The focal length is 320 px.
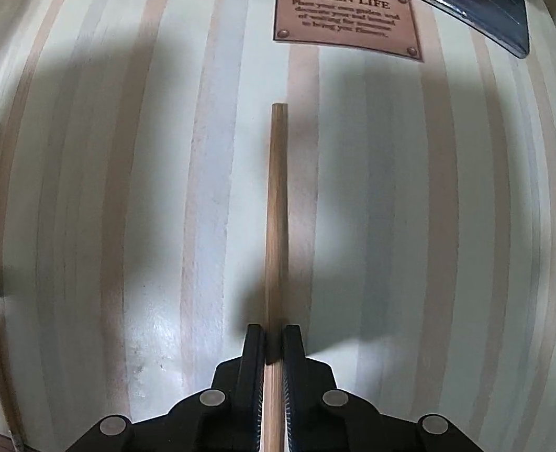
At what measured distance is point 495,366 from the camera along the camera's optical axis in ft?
0.417

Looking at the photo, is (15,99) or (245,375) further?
(15,99)

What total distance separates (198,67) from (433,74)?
0.114 meters

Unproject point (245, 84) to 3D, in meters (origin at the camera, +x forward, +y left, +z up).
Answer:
(0.135, 0.014, 0.063)

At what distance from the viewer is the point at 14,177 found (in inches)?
5.18

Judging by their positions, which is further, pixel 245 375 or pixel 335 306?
pixel 335 306

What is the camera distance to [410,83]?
137 mm

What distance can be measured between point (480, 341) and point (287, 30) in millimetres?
176

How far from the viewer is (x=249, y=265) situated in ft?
0.422

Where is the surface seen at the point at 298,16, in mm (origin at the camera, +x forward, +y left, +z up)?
(139, -10, 105)

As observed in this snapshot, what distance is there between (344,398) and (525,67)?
211 millimetres

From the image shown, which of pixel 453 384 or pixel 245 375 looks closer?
pixel 245 375

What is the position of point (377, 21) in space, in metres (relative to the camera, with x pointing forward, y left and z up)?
(0.139, -0.051, 0.106)

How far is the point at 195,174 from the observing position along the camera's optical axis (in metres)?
0.132

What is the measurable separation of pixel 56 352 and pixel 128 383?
1.68 inches

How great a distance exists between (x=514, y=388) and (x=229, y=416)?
15.9cm

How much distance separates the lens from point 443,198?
134 mm

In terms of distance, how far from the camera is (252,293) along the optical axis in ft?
0.419

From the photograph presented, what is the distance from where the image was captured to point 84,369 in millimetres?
124

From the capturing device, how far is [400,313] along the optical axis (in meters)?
0.128
